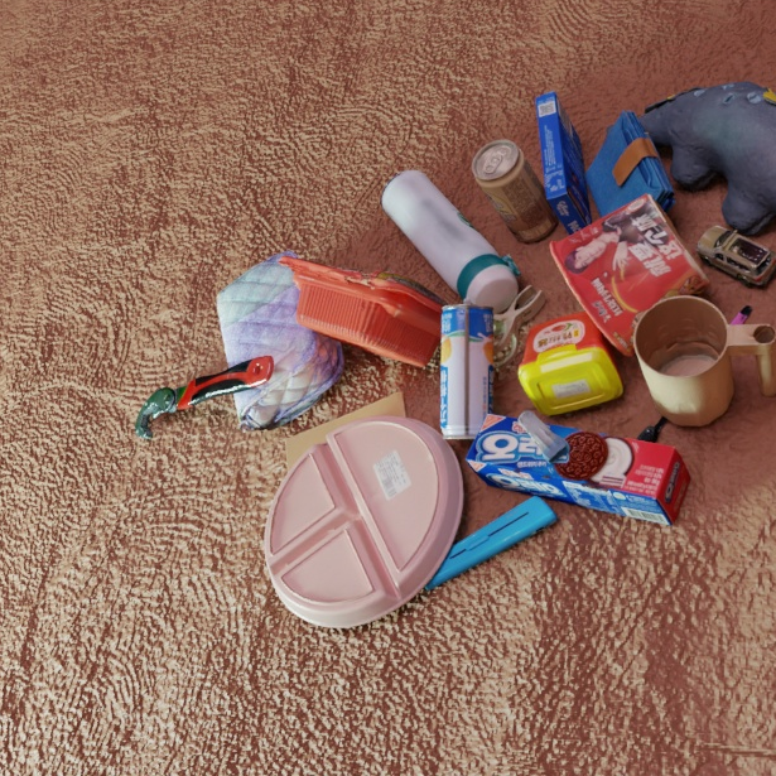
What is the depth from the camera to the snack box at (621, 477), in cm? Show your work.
Opposite edges: (470, 445), (687, 490)
Real size across the line of sight ~ 20.7 cm
Apparent size = sqrt((687 - 470)**2 + (490 - 445)**2) = 222 px
Focal length ~ 1160 px
Distance from the camera = focal length * real size / apparent size = 1160 * 20.7 / 222 = 108.2 cm
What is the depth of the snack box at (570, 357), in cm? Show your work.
Opposite edges: (518, 380), (609, 351)
Real size across the line of sight ~ 9.4 cm
Apparent size = sqrt((609 - 518)**2 + (380 - 351)**2) = 96 px
Distance from the camera = focal length * real size / apparent size = 1160 * 9.4 / 96 = 113.6 cm
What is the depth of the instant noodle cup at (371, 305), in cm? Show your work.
Opposite edges: (280, 262), (440, 315)
Real size across the line of sight ~ 18.0 cm
Apparent size = sqrt((440 - 280)**2 + (315 - 262)**2) = 169 px
Distance from the camera = focal length * real size / apparent size = 1160 * 18.0 / 169 = 123.6 cm
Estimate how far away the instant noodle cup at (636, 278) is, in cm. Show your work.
Opposite edges: (555, 240), (632, 355)
Real size across the line of sight ~ 13.5 cm
Apparent size = sqrt((632 - 555)**2 + (355 - 240)**2) = 138 px
Distance from the camera = focal length * real size / apparent size = 1160 * 13.5 / 138 = 113.5 cm
